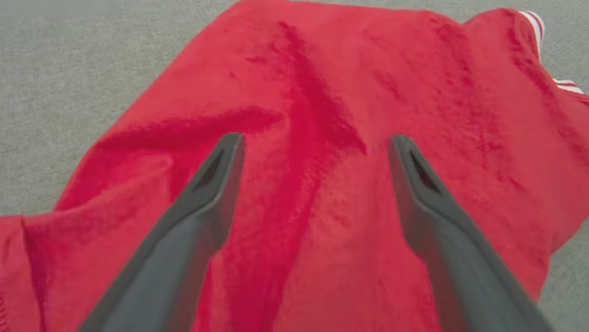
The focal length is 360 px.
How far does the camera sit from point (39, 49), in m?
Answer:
Point (39, 49) sits about 0.258m away.
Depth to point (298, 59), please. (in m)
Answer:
0.214m from the camera.
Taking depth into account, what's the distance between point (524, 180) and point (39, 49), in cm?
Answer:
I get 33.9cm.
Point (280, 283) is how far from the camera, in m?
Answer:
Somewhere near 0.171m.
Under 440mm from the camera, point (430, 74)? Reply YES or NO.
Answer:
YES
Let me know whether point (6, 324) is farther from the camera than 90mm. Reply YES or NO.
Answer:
YES
